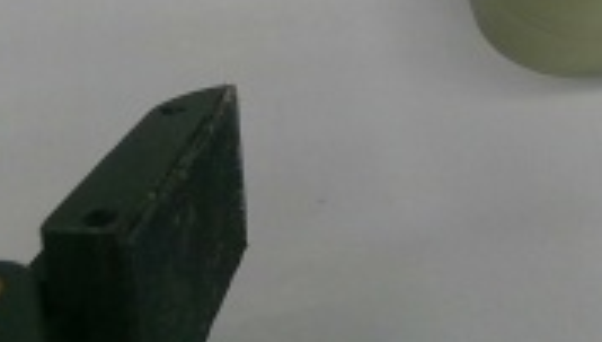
### Compute the depth of the spot at pixel (18, 184) in camera coordinates.
(A) 315 millimetres (B) 165 millimetres
(B)

### camera to the spot at pixel (170, 82) distance pls
(A) 177 millimetres (B) 98 millimetres (C) 321 millimetres (D) 580 millimetres
(A)

### How far does the camera sit from the spot at pixel (498, 96)?
(A) 173 millimetres (B) 97 millimetres
(A)

### What is the depth value of the spot at pixel (448, 174)?
(A) 283 millimetres (B) 850 millimetres (C) 163 millimetres (D) 491 millimetres
(C)

